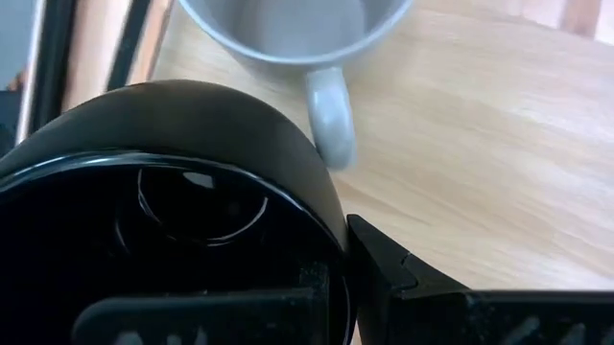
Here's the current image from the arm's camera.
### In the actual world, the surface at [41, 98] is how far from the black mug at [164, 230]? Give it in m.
0.333 m

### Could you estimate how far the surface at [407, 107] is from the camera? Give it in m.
0.211 m

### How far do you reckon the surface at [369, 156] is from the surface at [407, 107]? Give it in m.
0.042 m

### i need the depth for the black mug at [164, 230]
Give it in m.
0.140 m

